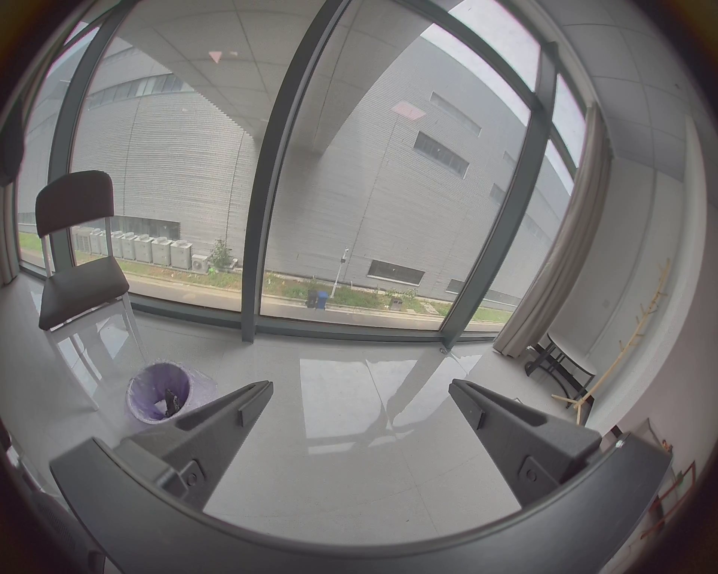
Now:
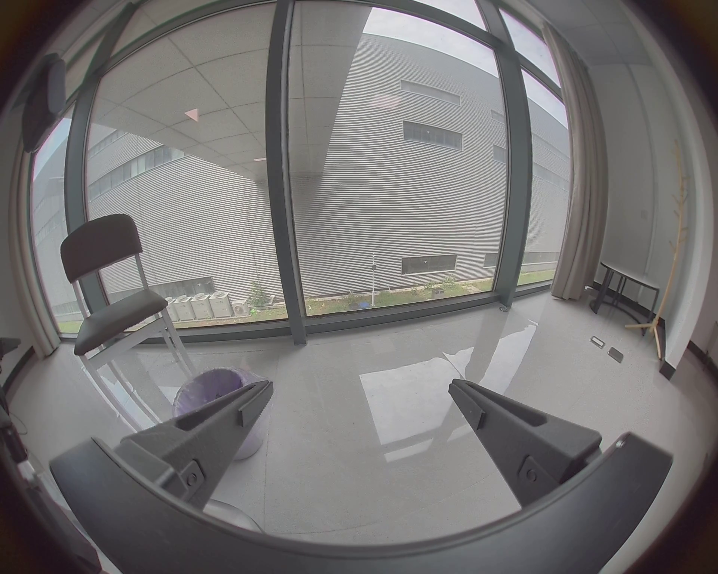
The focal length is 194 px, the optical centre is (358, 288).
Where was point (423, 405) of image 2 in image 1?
[343, 427]
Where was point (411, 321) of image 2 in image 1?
[356, 343]
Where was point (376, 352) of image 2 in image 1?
[315, 367]
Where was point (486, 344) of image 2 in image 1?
[415, 382]
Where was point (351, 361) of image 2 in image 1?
[291, 370]
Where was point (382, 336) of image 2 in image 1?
[325, 352]
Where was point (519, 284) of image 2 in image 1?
[467, 329]
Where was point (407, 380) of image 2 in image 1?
[335, 401]
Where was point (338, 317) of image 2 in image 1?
[289, 323]
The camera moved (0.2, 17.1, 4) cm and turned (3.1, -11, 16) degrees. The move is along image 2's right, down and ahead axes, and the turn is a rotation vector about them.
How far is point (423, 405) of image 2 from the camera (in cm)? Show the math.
Same point in image 1: (343, 427)
Lens distortion: too large to triangulate
Depth by eye ~ 61.5 cm
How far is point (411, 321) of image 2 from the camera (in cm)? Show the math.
Same point in image 1: (356, 343)
Lens distortion: small
Corrected for the turn = (356, 343) rotated by (-3.1, 11, -16) degrees = (411, 349)
Disparity in y = 349 - 321 = 28 px
Pixels from centre = 349 - 288 = 61 px
Depth = (focal length * move down - pixels from centre * move ahead) / disparity = (194 * 17.1 - 61 * 4) / 28 = (3317.4 - 244) / 28 = 3073.4 / 28 = 109.8 cm
